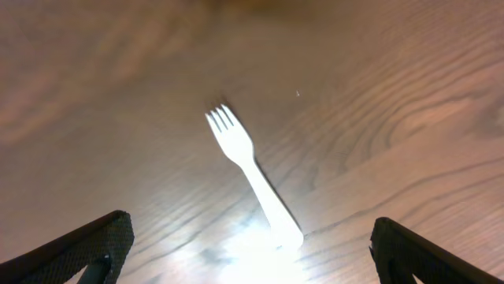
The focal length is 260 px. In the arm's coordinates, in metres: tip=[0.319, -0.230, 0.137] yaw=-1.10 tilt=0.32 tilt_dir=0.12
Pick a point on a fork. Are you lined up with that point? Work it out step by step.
Fork: at (231, 135)
Going straight down, the gripper lands at: (232, 157)
Error right in the image ≈ 0.000 m
Error up in the image ≈ 0.021 m
Image right, in the arm's axes = (cos(yaw), sin(yaw)) = (cos(-1.10), sin(-1.10)) = (0.454, -0.891)
Image up, in the arm's axes = (-sin(yaw), cos(yaw)) = (0.891, 0.454)
Move = error right · image right + error up · image up = 0.000 · (0.454, -0.891) + 0.021 · (0.891, 0.454) = (0.019, 0.010) m
Target = tip + move = (0.319, -0.230) + (0.019, 0.010) = (0.338, -0.220) m
Length of the move = √(0.019² + 0.010²) = 0.021 m
Lined up (within 0.02 m)? 0.021 ≥ 0.02, so no
